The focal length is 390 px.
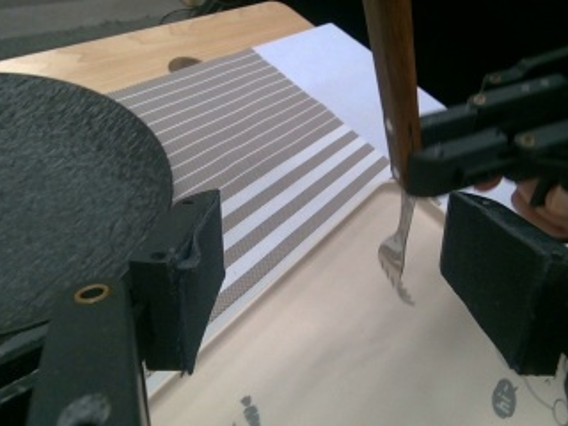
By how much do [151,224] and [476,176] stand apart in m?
0.20

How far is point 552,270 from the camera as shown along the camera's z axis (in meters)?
0.07

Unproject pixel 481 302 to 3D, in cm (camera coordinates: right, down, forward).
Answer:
(4.5, 2.0, 8.6)

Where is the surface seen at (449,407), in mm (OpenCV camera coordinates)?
(116, 136, 264)

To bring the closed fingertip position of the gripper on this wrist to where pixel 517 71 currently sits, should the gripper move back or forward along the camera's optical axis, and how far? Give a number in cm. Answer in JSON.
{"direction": "forward", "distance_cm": 7.8}

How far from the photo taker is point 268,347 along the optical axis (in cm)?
25.3

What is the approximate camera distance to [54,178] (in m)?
0.27

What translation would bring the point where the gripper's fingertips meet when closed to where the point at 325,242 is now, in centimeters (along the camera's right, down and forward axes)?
(2.1, 2.2, 20.3)

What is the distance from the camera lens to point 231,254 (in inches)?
11.43

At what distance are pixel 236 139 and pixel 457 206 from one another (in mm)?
289

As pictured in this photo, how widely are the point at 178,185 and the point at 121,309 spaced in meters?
0.26

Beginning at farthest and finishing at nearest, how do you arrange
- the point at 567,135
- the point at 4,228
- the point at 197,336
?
the point at 4,228, the point at 567,135, the point at 197,336

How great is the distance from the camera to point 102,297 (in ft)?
0.22

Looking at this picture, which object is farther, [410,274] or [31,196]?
[410,274]

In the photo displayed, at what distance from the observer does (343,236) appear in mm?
326

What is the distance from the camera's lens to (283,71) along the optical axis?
0.45 meters

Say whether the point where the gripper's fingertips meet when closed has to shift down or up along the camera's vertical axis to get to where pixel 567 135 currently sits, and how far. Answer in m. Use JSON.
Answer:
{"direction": "up", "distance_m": 0.033}

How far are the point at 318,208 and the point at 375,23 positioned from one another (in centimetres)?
22.5

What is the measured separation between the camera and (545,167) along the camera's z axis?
0.498 ft

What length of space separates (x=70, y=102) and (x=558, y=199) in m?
0.33

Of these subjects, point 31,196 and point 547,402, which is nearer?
point 31,196

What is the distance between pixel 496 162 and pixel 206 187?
0.735 ft

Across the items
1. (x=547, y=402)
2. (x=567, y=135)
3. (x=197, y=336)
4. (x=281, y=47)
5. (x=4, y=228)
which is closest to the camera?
(x=197, y=336)

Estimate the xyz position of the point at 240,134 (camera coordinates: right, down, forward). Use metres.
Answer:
(-0.041, -0.076, 0.370)

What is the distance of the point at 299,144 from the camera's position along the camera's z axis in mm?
386

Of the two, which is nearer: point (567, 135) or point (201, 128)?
point (567, 135)

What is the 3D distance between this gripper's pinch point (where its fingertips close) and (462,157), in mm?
75
